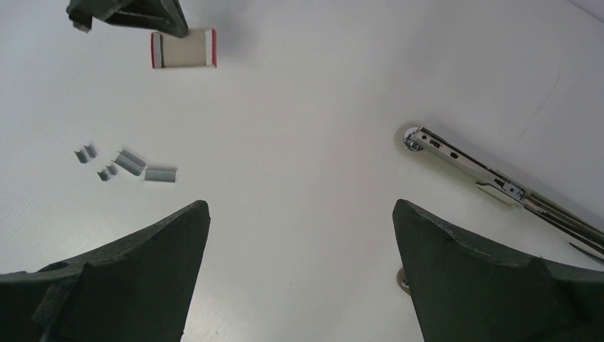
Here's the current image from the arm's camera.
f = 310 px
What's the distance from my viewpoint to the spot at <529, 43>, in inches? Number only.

14.7

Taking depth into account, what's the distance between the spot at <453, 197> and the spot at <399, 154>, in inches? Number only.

3.1

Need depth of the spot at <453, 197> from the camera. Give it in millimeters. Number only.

351

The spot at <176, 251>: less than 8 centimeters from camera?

no

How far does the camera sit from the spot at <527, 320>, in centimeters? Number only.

6.2

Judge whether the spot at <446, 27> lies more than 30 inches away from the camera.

no

